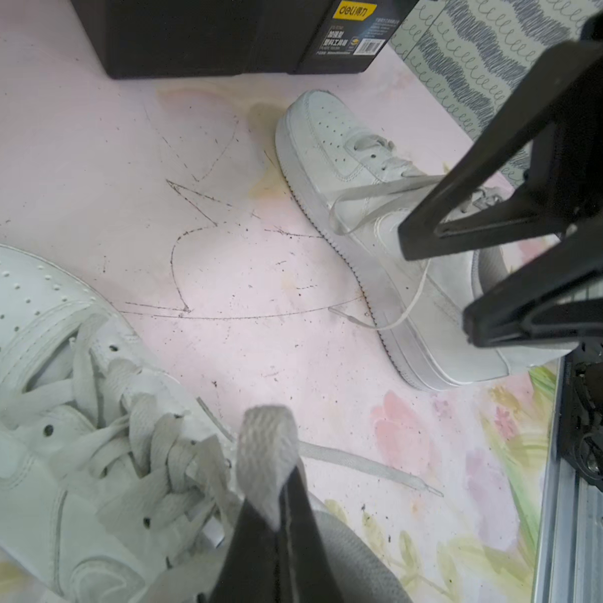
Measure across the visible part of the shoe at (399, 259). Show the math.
Actual span ≈ 26.6 cm
Endpoints: (284, 114), (494, 378)
Span in the image = √((494 − 284)² + (378 − 114)²) = 337 px
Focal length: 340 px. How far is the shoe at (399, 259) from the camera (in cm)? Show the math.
Depth = focal length × actual span ÷ span in the image = 340 × 26.6 ÷ 337 = 26.8 cm
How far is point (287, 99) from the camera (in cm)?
36.1
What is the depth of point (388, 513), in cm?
25.2
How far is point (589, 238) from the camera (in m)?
0.084
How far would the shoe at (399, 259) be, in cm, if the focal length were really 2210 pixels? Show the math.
Depth = focal length × actual span ÷ span in the image = 2210 × 26.6 ÷ 337 = 174.4 cm
